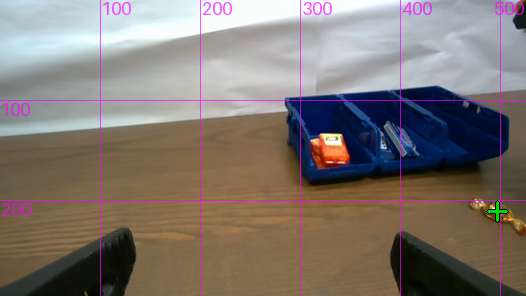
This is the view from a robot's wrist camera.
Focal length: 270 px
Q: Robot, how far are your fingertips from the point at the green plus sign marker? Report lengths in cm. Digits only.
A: 36.9
